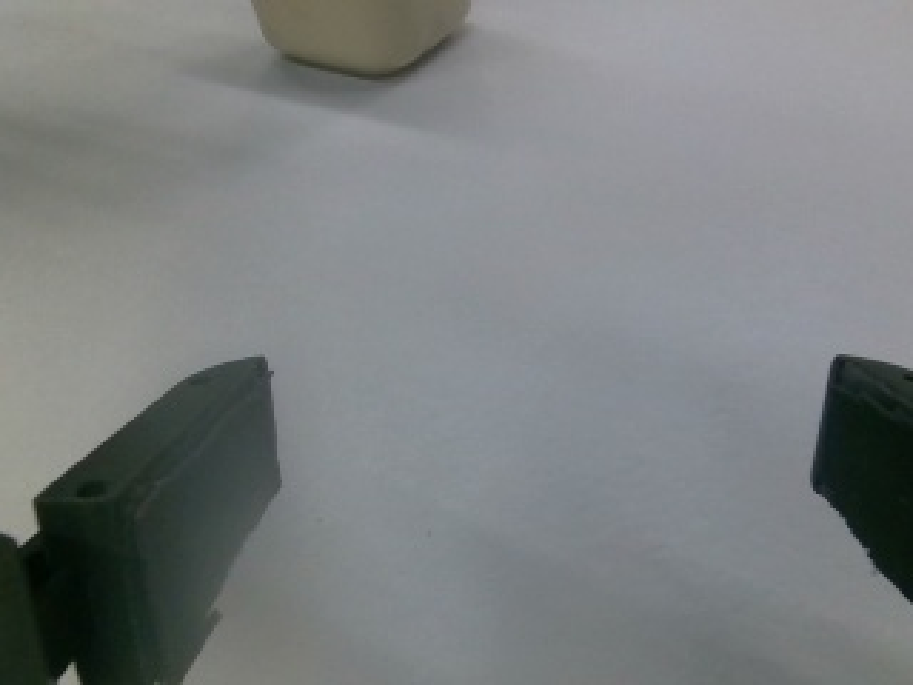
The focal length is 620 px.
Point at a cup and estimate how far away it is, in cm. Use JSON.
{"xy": [363, 32], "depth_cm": 25.1}
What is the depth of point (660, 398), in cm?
15.7
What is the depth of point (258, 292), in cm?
18.7
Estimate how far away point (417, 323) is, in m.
0.176
